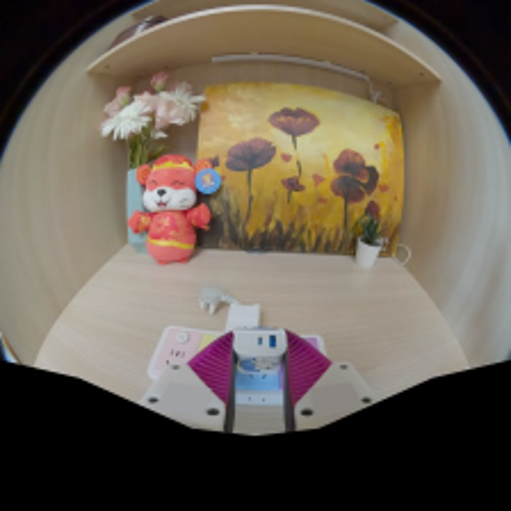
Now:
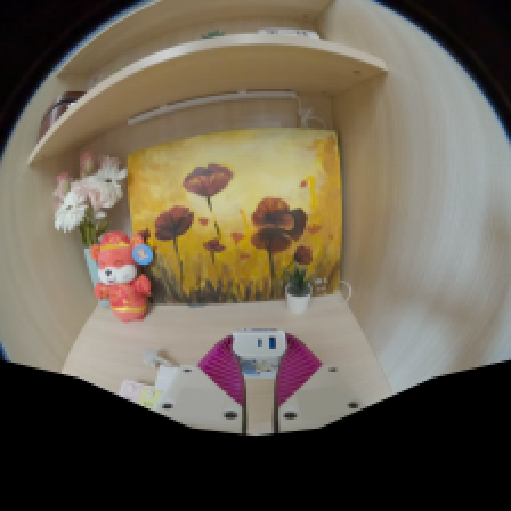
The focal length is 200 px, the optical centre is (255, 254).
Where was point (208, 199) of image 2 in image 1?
[293, 138]
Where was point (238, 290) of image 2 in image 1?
[309, 237]
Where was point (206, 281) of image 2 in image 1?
[276, 222]
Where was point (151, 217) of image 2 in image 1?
[225, 146]
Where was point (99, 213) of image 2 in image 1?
[159, 133]
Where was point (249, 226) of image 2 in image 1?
[330, 172]
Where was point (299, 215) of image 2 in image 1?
[373, 172]
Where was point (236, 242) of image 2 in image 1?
[315, 185]
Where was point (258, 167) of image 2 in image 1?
[342, 122]
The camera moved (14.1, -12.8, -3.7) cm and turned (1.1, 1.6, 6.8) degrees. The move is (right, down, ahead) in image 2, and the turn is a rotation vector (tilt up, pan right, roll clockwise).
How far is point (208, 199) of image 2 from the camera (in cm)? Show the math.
Match in image 1: (293, 138)
Lens distortion: too large to triangulate
Depth by eye ≈ 40.6 cm
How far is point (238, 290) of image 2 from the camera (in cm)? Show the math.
Match in image 1: (309, 237)
Lens distortion: small
Without the rotation = (309, 237) rotated by (-1.1, -1.6, -6.8) degrees = (301, 235)
Shift in x = 301 - 238 = 63 px
Pixels from centre = 301 - 255 = 46 px
Depth = (focal length × move right - pixels from centre × move ahead) / shift = (200 × 14.1 - 46 × (-3.7)) / 63 = (2820 - (-170.2)) / 63 = 2990.2 / 63 = 47.5 cm
